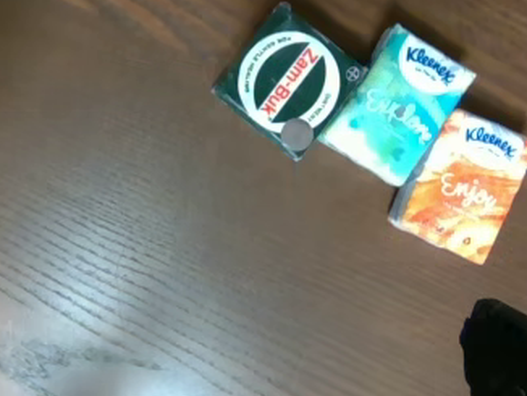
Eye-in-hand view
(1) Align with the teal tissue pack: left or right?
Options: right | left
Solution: right
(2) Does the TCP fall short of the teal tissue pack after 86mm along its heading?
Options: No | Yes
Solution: Yes
